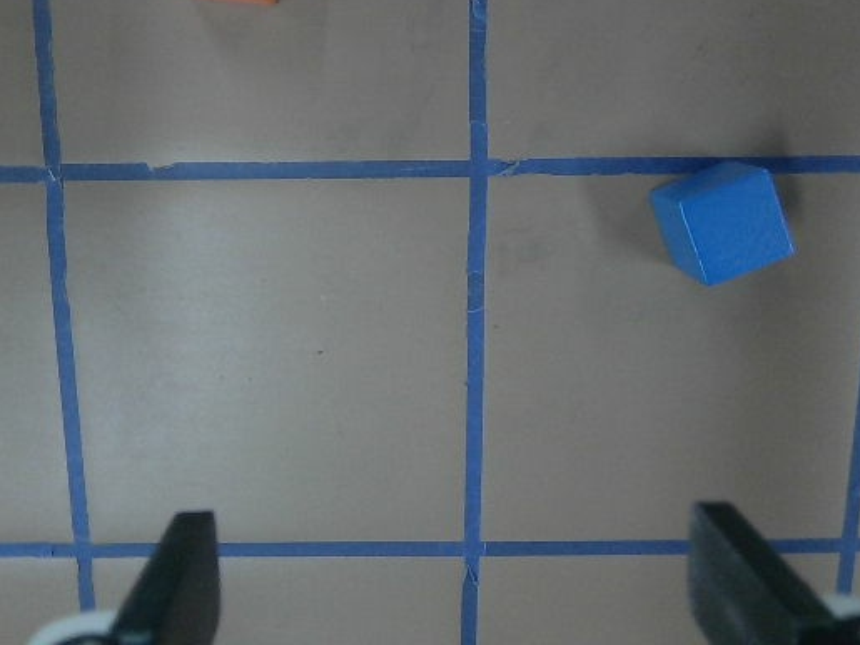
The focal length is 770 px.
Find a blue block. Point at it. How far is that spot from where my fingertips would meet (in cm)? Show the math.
Where the fingertips would meet: pixel (449, 529), depth ≈ 16.0 cm
Blue block: pixel (718, 218), depth ≈ 39.8 cm
Ahead = object depth - fingertip depth = 39.8 - 16.0 = 23.8 cm
Right of the fingertips ≈ 15.5 cm
Down from the fingertips ≈ -7.1 cm
Distance = √(ahead² + right² + down²) = √(23.8² + 15.5² + (-7.1)²) = 29.3 cm
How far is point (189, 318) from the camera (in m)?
0.460
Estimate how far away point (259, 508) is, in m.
0.481
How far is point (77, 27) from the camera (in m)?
0.432
